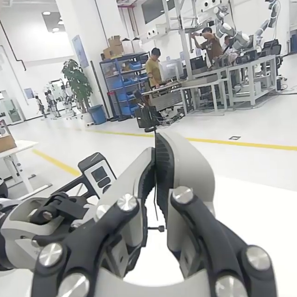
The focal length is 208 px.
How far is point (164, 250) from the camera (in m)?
0.468
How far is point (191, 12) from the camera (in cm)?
445.0
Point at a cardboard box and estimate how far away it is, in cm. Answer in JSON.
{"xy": [3, 143], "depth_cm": 255.1}
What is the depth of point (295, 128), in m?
2.558
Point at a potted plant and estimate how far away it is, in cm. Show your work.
Location: (77, 83)
Endpoints: (67, 61), (90, 107)
Size in the image = sqrt((90 - 67)^2 + (107 - 61)^2) = 51 px
Physical size ≈ 131.9 cm
Depth = focal length * physical size / size in the image = 208 * 131.9 / 51 = 537.9 cm
